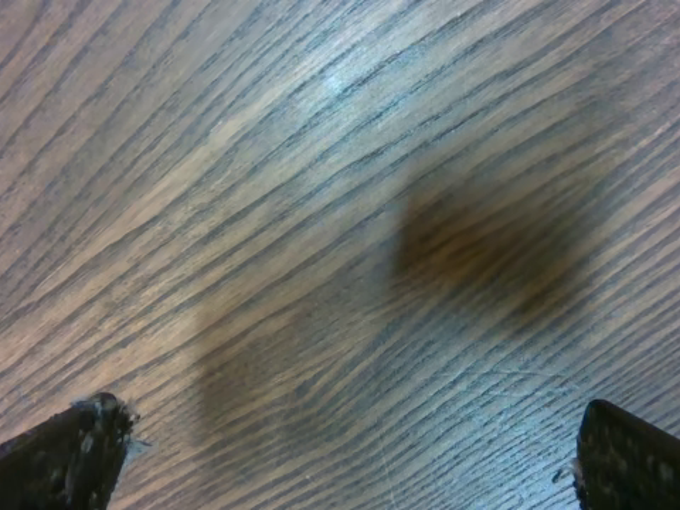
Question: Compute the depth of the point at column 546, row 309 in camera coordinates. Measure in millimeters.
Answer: 124 millimeters

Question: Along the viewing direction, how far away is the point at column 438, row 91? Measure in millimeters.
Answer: 119 millimeters

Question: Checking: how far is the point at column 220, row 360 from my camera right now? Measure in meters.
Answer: 0.143 meters

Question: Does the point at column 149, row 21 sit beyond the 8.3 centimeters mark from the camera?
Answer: Yes

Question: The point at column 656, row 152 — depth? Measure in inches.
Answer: 4.4 inches

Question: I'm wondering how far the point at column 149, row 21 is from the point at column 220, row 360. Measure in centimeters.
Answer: 10.0 centimeters

